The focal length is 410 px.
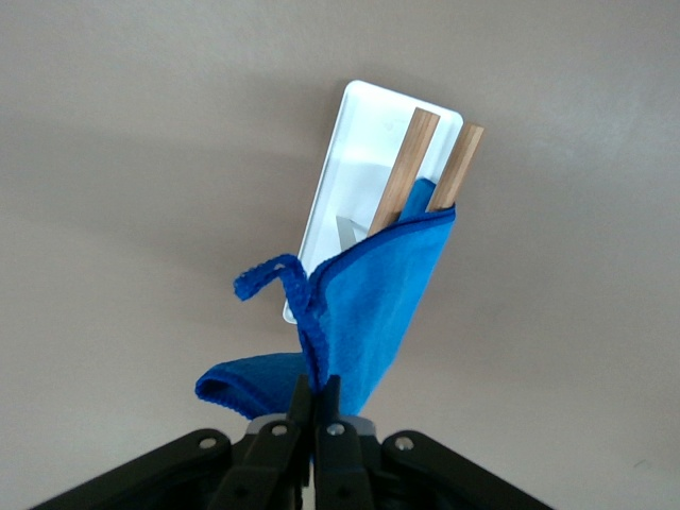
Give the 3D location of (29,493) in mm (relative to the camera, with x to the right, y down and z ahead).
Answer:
(-388, 289, 507)

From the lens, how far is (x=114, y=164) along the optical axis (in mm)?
355

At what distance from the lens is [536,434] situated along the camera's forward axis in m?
0.54

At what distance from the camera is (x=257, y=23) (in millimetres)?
320

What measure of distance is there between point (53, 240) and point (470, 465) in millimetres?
414

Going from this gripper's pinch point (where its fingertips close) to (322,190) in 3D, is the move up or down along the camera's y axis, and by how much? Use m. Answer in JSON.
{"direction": "up", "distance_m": 0.125}

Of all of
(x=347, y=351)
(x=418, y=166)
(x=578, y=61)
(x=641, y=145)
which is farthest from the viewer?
(x=641, y=145)

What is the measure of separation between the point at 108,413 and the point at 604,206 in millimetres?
581

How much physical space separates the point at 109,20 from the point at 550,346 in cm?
53.6

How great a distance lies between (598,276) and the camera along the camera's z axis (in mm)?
445

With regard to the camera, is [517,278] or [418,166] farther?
[517,278]

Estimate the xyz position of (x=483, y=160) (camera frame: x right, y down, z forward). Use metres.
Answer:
(0.130, -0.091, 0.381)

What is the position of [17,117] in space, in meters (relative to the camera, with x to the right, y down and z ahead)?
(-0.265, -0.116, 0.333)

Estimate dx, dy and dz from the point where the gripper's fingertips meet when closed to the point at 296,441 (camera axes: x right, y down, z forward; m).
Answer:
(-0.003, -0.011, -0.049)

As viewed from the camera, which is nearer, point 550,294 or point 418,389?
point 550,294

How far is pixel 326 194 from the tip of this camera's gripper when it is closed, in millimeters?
245

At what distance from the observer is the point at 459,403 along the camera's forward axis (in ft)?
1.66

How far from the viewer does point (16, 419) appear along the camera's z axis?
45.9 cm

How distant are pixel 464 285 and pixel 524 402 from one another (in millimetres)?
198

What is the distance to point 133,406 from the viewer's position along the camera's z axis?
1.527 feet

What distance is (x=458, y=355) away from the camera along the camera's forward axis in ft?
1.55

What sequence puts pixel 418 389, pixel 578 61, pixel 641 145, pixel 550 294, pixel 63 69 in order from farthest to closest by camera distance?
1. pixel 418 389
2. pixel 550 294
3. pixel 641 145
4. pixel 578 61
5. pixel 63 69

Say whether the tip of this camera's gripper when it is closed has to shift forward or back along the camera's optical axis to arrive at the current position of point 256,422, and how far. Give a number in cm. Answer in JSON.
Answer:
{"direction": "back", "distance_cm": 3.7}

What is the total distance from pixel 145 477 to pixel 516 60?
0.39 meters

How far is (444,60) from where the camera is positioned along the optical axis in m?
0.34

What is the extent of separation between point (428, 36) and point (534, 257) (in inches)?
9.51
